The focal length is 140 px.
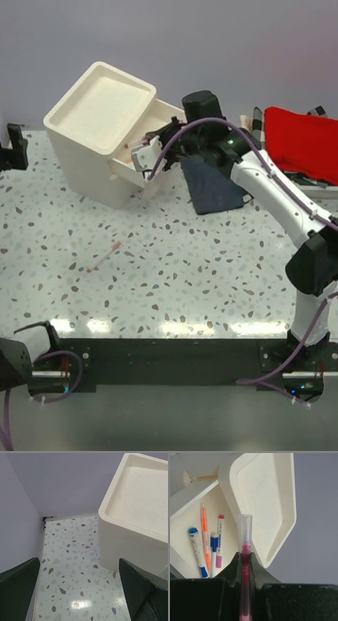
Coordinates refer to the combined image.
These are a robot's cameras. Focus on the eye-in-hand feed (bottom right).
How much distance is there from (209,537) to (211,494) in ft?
0.29

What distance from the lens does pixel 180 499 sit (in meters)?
0.18

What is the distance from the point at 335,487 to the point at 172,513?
1.680 feet

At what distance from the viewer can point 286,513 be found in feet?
1.39

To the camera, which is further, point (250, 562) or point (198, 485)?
point (198, 485)

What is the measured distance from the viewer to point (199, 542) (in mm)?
250

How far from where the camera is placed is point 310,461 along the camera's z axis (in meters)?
0.54

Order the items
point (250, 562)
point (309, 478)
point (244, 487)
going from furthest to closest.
point (309, 478) > point (244, 487) > point (250, 562)

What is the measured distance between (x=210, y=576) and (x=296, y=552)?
0.964 feet

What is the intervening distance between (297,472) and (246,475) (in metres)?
0.40

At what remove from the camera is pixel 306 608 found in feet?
0.10

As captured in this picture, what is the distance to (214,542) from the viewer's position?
291 millimetres

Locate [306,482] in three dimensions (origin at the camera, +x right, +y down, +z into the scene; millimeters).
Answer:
(194, -204, 526)

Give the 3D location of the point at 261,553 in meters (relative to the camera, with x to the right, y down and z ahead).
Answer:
(0.017, 0.039, 0.320)

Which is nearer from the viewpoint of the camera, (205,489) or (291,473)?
(205,489)

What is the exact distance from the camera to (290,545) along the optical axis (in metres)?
0.48

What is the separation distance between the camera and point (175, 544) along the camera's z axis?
0.724ft
